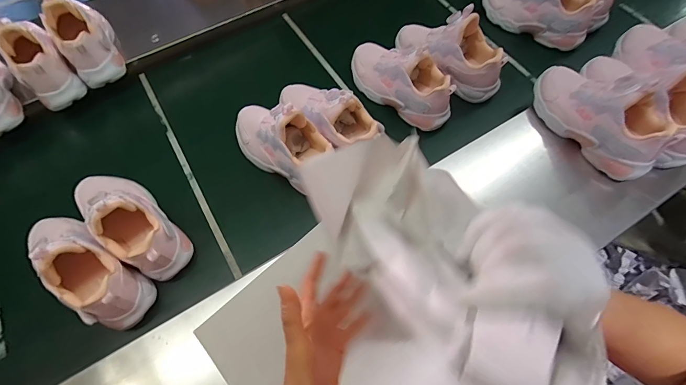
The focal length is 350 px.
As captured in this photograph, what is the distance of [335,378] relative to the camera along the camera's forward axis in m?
0.325

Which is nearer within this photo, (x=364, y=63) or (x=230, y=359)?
(x=230, y=359)

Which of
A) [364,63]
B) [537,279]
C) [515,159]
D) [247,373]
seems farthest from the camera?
[364,63]

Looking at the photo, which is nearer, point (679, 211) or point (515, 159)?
point (515, 159)

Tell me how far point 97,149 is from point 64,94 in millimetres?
146

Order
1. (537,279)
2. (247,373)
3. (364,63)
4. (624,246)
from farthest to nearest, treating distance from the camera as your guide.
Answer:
(624,246) → (364,63) → (247,373) → (537,279)

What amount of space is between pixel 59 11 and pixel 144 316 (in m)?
0.524

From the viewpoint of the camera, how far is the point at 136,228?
523 mm

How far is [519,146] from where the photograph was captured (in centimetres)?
58.0

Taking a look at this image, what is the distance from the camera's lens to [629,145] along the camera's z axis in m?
0.491

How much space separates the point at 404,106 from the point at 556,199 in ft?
0.935

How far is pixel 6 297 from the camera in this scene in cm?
77.9

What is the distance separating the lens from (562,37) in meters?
0.677

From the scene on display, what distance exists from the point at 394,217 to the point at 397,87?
381mm

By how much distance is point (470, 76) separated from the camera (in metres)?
0.610

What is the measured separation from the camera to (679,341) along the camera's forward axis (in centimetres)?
30.5

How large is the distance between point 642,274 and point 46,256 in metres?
1.097

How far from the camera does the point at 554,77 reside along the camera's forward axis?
1.914 feet

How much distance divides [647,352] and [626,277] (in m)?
0.667

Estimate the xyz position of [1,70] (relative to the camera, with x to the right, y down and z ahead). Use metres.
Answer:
(-0.600, -0.214, 0.619)

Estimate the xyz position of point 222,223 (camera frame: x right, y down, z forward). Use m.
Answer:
(-0.189, 0.049, 0.552)

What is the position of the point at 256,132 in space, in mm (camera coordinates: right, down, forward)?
(-140, -98, 570)

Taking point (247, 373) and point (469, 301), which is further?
point (247, 373)
